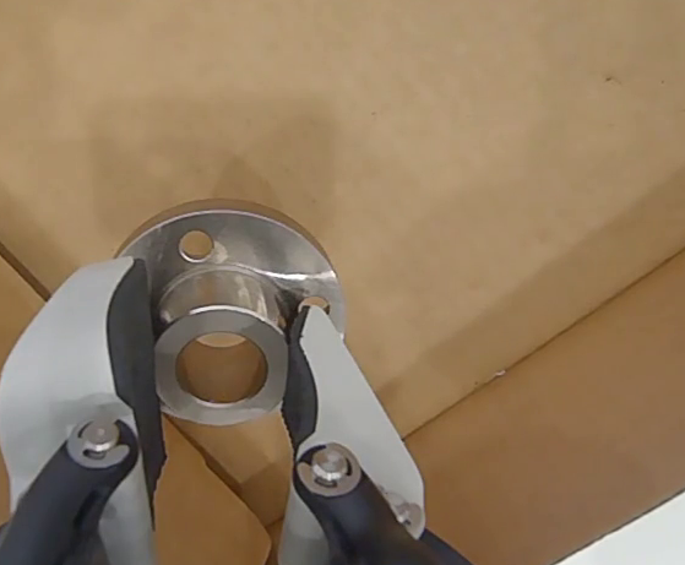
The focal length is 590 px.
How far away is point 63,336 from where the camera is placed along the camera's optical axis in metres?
0.080

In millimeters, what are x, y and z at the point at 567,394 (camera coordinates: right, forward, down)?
(57, 164, 29)

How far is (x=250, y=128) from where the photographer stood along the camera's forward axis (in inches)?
6.36

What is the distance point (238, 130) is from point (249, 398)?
7.7 cm

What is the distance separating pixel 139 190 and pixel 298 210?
0.046 metres

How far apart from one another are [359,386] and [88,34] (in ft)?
0.398

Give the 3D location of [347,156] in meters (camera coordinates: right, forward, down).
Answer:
(0.001, 0.165, -0.034)

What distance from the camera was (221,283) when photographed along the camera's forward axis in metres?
0.117

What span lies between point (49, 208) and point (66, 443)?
4.35 inches

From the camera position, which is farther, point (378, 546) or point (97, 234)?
point (97, 234)

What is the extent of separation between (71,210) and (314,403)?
4.14 inches

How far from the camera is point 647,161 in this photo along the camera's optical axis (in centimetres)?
17.2

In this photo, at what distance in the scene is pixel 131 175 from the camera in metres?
0.162

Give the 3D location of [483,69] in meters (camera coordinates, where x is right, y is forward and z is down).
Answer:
(0.035, 0.163, -0.054)

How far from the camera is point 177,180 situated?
16.3 centimetres

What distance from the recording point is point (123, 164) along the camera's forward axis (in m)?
0.161

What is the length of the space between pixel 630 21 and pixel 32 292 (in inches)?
6.88

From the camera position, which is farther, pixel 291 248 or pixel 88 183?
pixel 88 183

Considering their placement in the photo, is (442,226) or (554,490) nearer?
(554,490)

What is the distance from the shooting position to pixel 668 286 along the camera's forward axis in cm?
17.2

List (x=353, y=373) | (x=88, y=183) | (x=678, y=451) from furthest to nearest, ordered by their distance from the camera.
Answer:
(x=88, y=183) > (x=678, y=451) > (x=353, y=373)

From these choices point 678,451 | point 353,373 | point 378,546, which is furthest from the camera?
point 678,451

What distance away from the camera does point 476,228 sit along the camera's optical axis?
0.173 metres
